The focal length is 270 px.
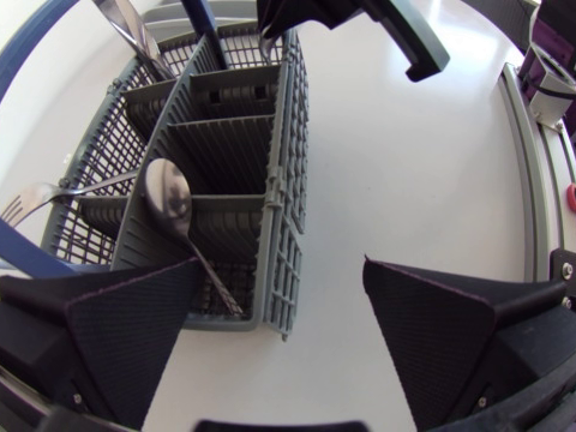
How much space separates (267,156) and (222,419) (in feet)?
0.68

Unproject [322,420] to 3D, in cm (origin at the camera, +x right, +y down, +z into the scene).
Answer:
(2.7, 15.9, 16.6)

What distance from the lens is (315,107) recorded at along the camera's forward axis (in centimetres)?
28.7

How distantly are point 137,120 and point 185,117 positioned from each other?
0.218 ft

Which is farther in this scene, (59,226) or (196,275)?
(59,226)

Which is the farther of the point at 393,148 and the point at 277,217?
the point at 393,148

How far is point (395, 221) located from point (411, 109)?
14.1 centimetres

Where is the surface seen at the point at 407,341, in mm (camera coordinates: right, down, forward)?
(37, 39, 72)

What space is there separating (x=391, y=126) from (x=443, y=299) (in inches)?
9.77

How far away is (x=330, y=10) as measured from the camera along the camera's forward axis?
104mm

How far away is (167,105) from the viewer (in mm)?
144

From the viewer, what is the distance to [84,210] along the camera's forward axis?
0.477 feet

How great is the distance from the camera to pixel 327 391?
176mm

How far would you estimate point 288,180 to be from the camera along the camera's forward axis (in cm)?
14.0

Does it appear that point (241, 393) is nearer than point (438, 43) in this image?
No

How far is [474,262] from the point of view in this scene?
0.20 meters

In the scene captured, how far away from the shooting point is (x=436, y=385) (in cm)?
5.4

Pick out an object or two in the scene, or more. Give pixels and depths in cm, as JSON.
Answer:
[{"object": "fork", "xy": [52, 196], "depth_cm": 12.9}, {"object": "spoon", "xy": [167, 197], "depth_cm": 12.0}]
